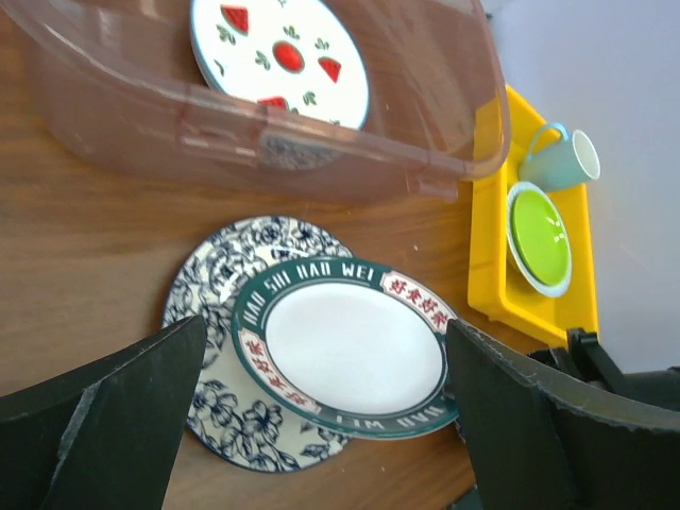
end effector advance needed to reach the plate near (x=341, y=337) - 9.9 cm
